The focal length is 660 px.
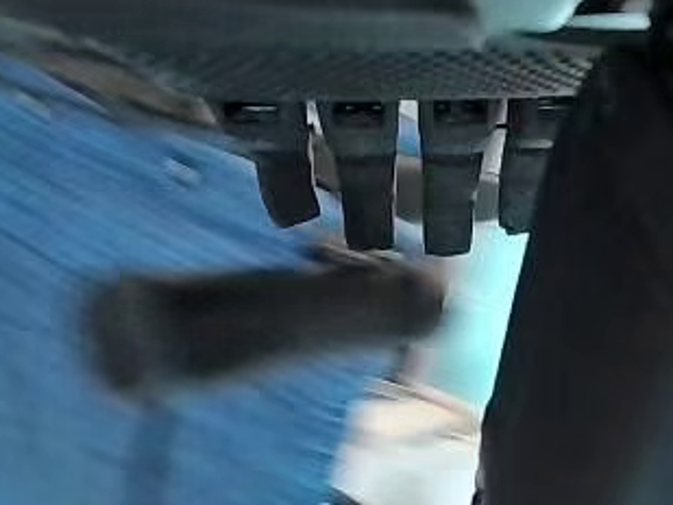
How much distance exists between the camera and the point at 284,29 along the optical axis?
0.216ft

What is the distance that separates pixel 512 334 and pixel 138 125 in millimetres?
340

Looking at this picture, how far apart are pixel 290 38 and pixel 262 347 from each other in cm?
8.9

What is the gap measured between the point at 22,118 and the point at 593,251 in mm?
441

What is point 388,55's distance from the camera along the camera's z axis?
7.3 cm

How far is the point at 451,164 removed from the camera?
14.0 cm

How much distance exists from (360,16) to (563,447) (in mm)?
45

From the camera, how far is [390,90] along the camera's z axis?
0.09 metres

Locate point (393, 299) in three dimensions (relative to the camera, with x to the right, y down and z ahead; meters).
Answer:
(0.013, 0.011, 0.150)

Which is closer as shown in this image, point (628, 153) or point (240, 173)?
point (628, 153)

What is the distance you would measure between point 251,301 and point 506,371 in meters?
0.08

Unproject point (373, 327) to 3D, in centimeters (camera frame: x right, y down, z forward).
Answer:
(0.9, 1.7, 15.0)

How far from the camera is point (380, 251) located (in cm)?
15.1

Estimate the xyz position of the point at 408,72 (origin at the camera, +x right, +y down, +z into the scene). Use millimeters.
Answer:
(9, -21, 79)

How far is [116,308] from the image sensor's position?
15.2cm

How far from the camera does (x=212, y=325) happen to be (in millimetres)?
142

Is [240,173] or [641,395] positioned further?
[240,173]

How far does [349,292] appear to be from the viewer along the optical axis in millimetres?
150

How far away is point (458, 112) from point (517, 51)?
5.0 cm

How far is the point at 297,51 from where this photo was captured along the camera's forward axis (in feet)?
0.23
